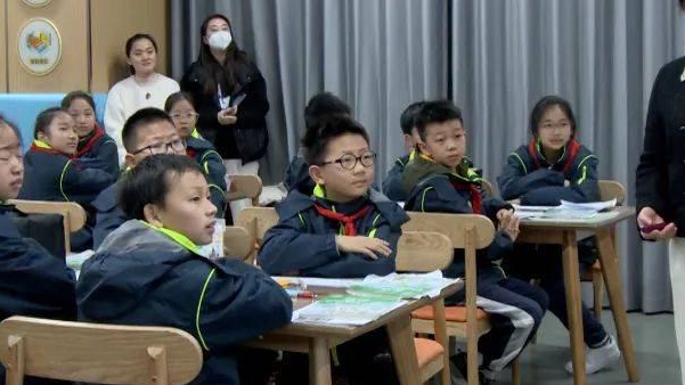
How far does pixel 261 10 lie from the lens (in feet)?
20.8

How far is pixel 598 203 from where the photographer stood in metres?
4.24

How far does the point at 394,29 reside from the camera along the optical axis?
5.93 meters

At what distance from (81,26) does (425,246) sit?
12.1 feet

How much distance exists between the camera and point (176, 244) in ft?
7.04

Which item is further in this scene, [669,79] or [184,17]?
[184,17]

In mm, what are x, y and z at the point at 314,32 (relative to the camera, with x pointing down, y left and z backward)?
(-923, 163, -6203)

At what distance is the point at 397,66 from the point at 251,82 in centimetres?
82

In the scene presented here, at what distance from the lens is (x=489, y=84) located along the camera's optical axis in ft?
19.0

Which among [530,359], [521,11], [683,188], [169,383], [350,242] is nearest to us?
[169,383]

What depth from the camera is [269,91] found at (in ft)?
20.9

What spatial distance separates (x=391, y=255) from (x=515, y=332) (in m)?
0.87

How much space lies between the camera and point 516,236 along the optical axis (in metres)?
3.71

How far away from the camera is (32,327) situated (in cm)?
192

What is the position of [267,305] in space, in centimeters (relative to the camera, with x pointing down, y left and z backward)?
(22, 15, -211)

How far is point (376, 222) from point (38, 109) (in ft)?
11.7

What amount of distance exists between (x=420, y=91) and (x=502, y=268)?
1.94 metres

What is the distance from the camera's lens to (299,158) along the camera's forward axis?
4.77 meters

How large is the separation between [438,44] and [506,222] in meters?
2.44

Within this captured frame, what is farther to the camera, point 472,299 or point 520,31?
point 520,31

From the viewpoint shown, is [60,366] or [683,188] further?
[683,188]

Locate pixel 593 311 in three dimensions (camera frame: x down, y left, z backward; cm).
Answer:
(57, -120, -510)

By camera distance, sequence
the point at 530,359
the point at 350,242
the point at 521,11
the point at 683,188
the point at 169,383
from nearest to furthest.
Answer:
the point at 169,383 < the point at 683,188 < the point at 350,242 < the point at 530,359 < the point at 521,11
